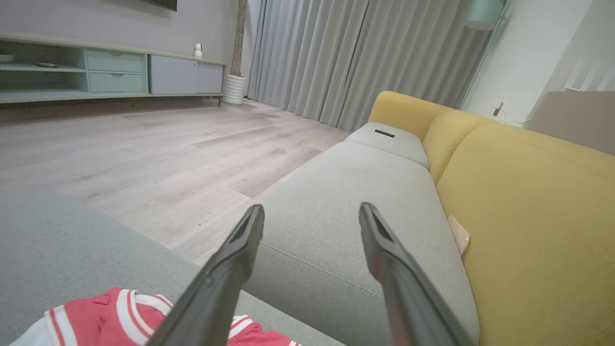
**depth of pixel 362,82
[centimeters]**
Maybe 325.5 centimeters.

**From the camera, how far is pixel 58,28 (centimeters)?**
I'd estimate 156.4 centimeters.

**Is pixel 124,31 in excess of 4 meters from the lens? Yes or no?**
no

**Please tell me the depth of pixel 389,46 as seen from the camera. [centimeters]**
Maybe 298.9 centimeters.

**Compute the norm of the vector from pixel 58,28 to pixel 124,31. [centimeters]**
49.5 centimeters or so.

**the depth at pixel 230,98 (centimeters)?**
Approximately 316.0 centimeters.

